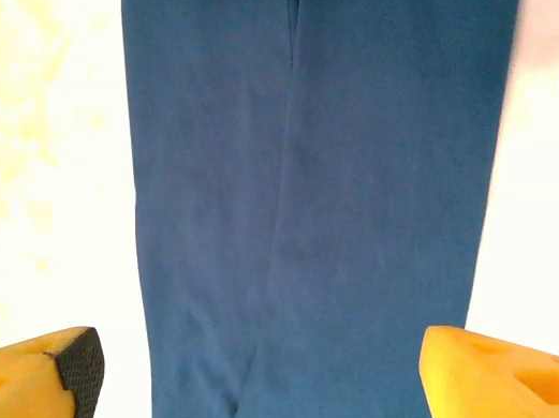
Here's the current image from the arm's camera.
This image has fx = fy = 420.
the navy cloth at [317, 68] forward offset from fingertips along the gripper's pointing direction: 5 inches
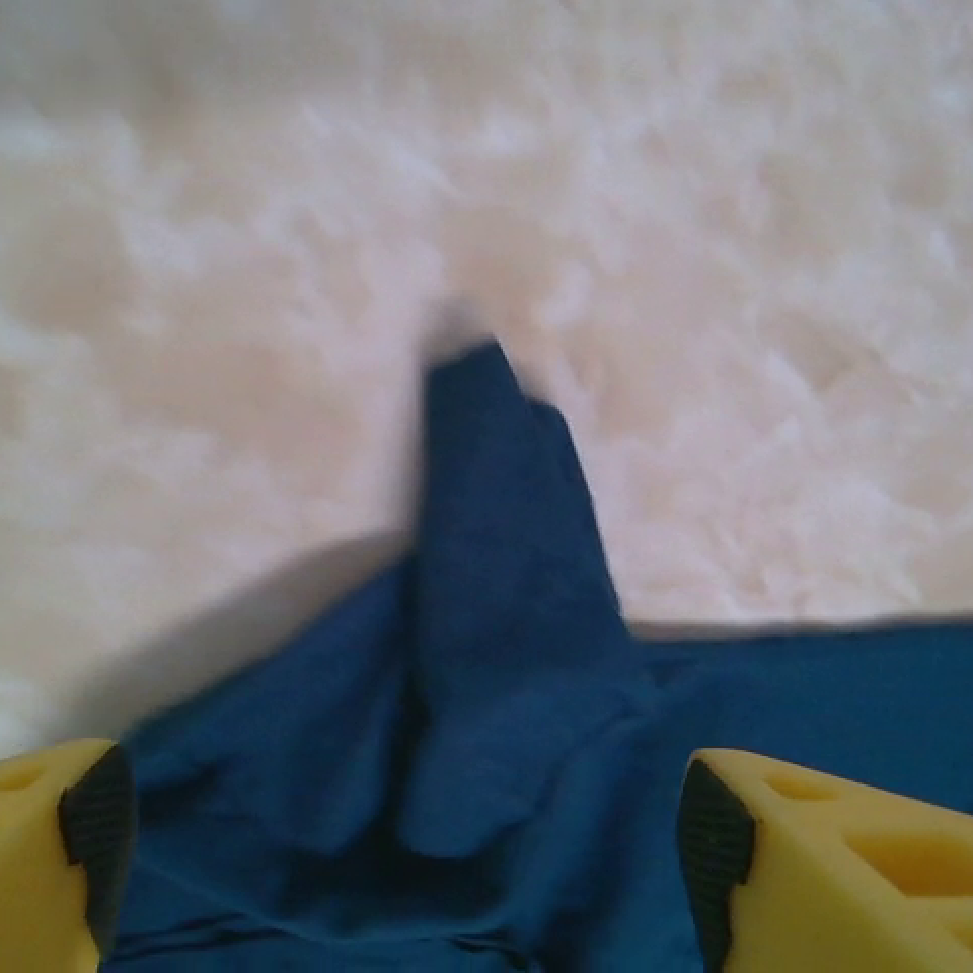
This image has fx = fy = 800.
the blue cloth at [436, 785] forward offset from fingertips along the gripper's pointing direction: 4 inches
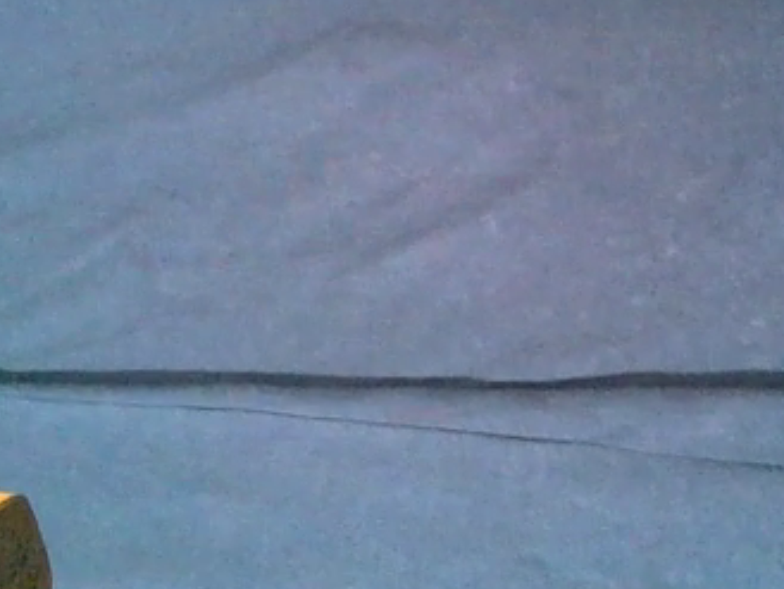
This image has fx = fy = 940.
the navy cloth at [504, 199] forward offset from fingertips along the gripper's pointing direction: 5 inches
